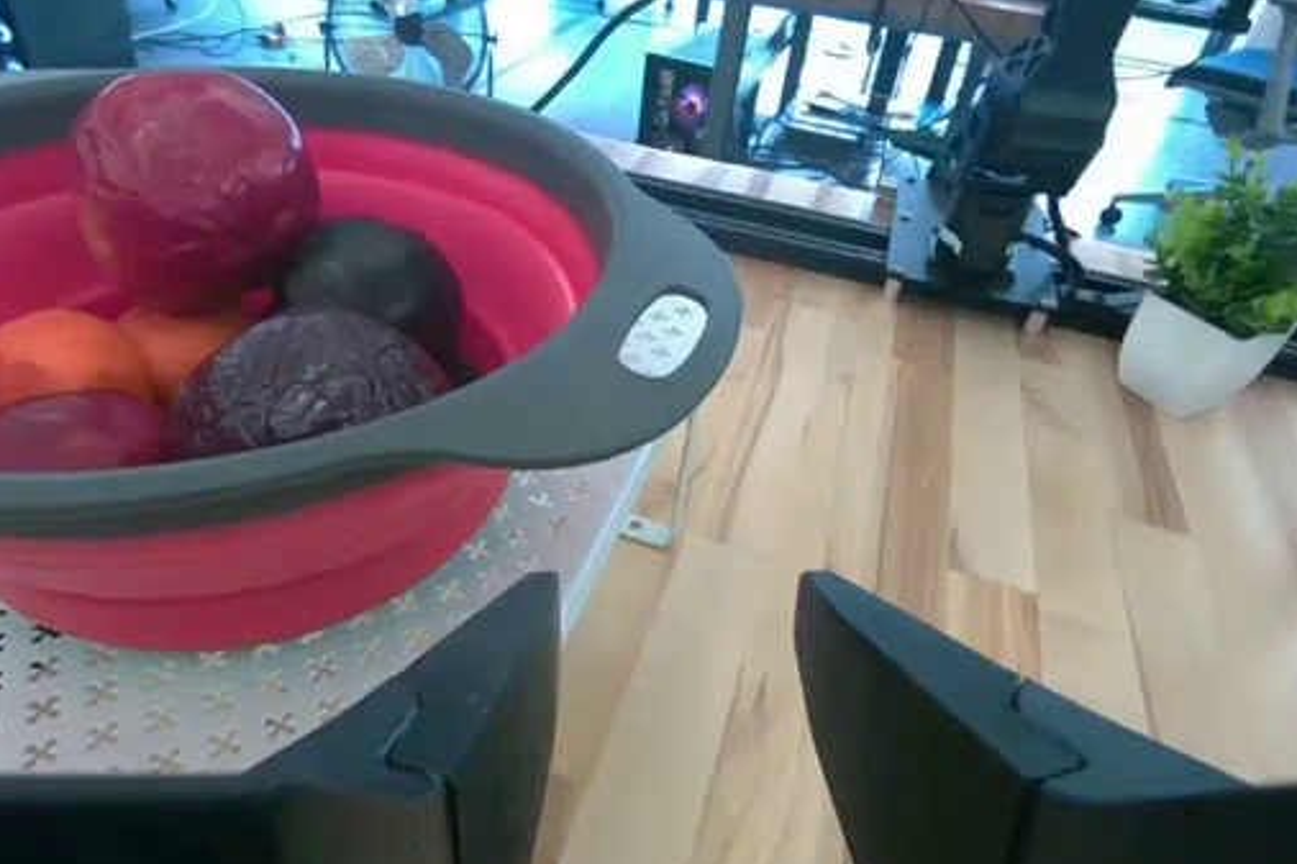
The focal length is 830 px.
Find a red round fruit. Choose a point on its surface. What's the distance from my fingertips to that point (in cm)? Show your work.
Where the fingertips would meet: at (692, 609), depth ≈ 11.0 cm
Red round fruit: at (190, 152), depth ≈ 19.6 cm
Ahead = object depth - fingertip depth = 19.6 - 11.0 = 8.6 cm
Right of the fingertips ≈ -11.1 cm
Down from the fingertips ≈ -9.3 cm
Straight-line distance = √(ahead² + right² + down²) = √(8.6² + (-11.1)² + (-9.3)²) = 16.8 cm
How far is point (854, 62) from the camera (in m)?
3.107
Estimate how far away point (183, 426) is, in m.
0.170
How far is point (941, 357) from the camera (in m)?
0.572
